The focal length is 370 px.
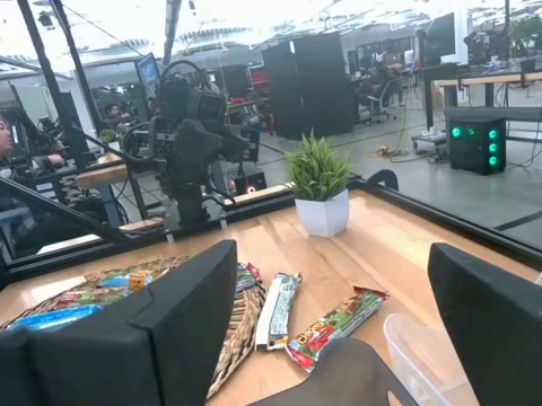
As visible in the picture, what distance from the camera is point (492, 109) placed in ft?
9.866

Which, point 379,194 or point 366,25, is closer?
point 379,194

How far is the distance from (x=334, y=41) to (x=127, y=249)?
4167mm

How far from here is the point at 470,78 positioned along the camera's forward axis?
2.628 m

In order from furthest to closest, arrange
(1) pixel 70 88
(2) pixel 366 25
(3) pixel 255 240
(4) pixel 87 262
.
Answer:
1. (2) pixel 366 25
2. (1) pixel 70 88
3. (4) pixel 87 262
4. (3) pixel 255 240

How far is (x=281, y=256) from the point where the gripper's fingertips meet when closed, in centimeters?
47.5

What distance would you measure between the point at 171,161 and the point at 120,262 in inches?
8.70

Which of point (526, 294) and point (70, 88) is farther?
point (70, 88)

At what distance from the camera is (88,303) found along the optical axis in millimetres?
517

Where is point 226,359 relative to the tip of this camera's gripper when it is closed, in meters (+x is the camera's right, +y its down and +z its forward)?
(-0.063, 0.138, 0.263)

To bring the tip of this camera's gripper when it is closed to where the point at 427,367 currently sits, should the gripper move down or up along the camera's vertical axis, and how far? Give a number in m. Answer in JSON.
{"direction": "down", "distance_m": 0.125}

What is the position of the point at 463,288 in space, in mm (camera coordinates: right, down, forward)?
(46, 20, 84)

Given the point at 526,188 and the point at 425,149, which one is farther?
the point at 425,149

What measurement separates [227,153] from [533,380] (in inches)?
22.06

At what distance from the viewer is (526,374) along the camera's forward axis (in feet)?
0.211

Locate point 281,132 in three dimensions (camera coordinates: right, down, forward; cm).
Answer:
(13.9, -85.7, 445.2)

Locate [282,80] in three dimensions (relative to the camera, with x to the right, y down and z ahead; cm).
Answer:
(14.7, -144.2, 430.6)

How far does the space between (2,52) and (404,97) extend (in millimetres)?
4147

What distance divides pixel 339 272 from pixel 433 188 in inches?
110.08

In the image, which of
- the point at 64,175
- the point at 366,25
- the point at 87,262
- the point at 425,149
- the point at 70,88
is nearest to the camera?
the point at 87,262

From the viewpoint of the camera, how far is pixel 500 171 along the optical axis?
299.9 centimetres

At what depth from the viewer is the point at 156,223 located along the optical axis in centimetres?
81.3

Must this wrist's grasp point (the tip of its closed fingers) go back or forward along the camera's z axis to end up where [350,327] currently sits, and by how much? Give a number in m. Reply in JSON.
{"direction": "forward", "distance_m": 0.256}

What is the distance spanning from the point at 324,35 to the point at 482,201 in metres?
2.736

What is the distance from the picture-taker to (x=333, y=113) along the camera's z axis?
14.587ft

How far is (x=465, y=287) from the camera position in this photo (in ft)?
0.272

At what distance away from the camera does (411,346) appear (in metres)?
0.336
